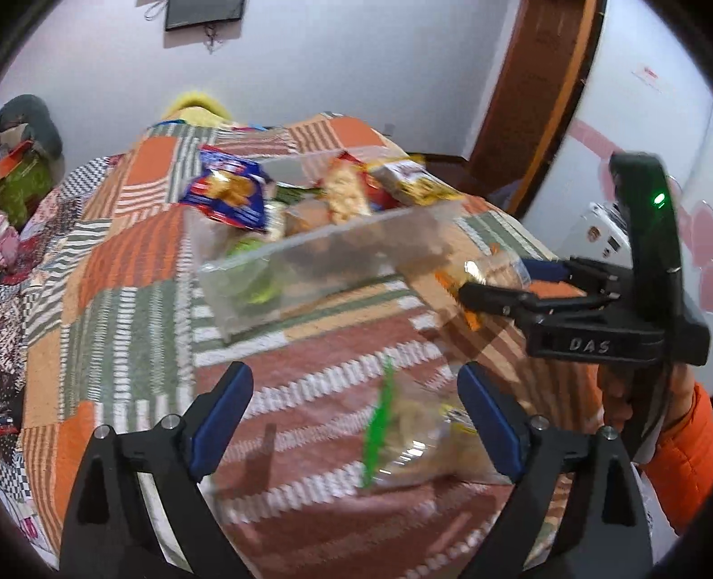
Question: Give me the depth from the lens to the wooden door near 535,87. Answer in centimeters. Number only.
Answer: 124.4

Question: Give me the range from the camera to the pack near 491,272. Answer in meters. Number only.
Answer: 0.182

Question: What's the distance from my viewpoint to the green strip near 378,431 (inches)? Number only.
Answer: 4.9

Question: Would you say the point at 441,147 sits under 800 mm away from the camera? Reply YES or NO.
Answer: NO.

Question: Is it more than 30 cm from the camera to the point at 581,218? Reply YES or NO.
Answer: YES.

